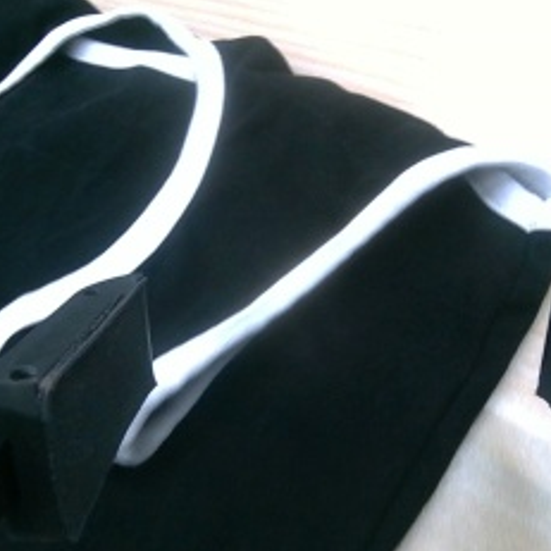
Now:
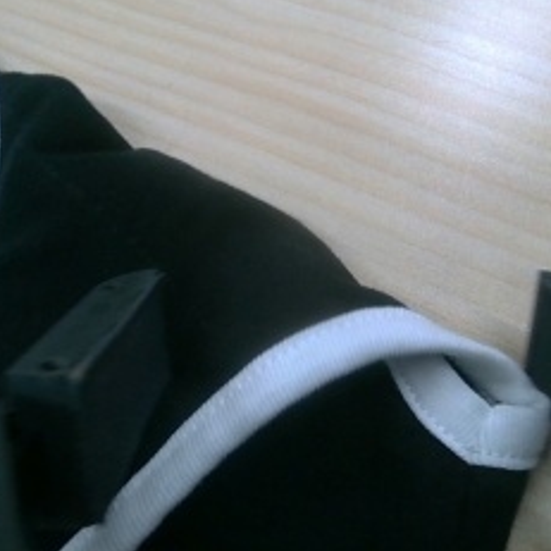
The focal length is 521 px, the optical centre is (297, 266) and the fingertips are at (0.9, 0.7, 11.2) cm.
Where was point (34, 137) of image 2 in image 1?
[241, 67]
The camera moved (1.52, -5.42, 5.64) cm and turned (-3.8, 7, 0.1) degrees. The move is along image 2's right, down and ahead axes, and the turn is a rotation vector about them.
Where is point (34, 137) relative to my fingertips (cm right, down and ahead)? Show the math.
In image 1: (241, 67)
Lens distortion: small
Corrected for the turn = (241, 67) rotated by (3.8, -7, -0.1) degrees = (172, 22)
Shift in x = 172 - 34 = 138 px
Pixels from centre = 172 - 297 = -125 px
Depth = (focal length × move right - pixels from centre × move ahead) / shift = (521 × 1.52 - (-125) × 5.64) / 138 = (791.92 - (-705)) / 138 = 1496.92 / 138 = 10.8 cm
Right of the camera = (x - centre x) × depth / focal length = (34 - 297) × 10.8 / 521 = -5.5 cm
Down from the camera = (y - centre y) × depth / focal length = (137 - 266) × 10.8 / 521 = -2.7 cm
Offset = (right, down, depth) - fingertips = (-5.5, -2.7, 10.8) - (0.9, 0.7, 11.2) = (-6.4, -3.4, -0.4) cm
Between the fingers? no
